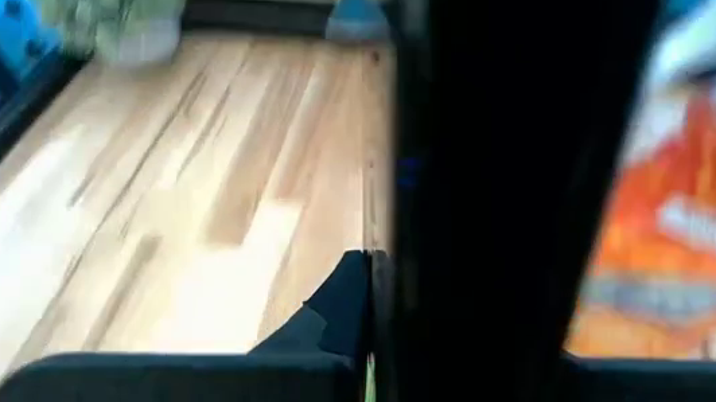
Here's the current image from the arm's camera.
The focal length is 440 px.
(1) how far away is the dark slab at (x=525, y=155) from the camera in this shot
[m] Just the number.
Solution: 0.043
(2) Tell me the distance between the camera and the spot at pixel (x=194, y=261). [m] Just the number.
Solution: 0.353
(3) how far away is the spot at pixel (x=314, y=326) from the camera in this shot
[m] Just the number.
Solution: 0.068
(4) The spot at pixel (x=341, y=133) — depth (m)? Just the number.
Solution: 0.435
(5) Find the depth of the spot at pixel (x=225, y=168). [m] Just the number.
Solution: 0.410
